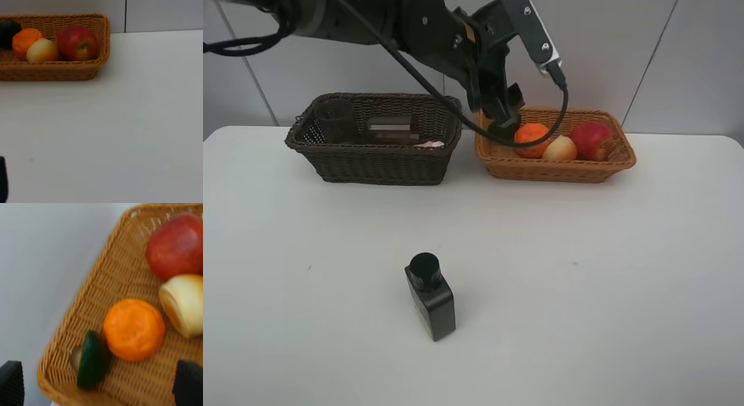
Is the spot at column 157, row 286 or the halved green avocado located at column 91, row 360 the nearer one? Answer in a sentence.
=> Between the spot at column 157, row 286 and the halved green avocado located at column 91, row 360, the one more in the foreground is the halved green avocado located at column 91, row 360.
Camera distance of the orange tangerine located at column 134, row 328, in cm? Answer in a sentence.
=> The image puts the orange tangerine located at column 134, row 328 at a depth of 28.6 cm.
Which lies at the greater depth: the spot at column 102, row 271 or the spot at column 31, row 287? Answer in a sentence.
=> Of the spot at column 102, row 271 and the spot at column 31, row 287, the more remote from the camera is the spot at column 102, row 271.
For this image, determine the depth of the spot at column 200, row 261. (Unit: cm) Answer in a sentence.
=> From where the picture was taken, the spot at column 200, row 261 is about 27.6 cm away.
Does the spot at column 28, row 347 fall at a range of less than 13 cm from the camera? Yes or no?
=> no
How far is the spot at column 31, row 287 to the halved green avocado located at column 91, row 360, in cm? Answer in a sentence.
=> The spot at column 31, row 287 and the halved green avocado located at column 91, row 360 are 11.1 cm apart.
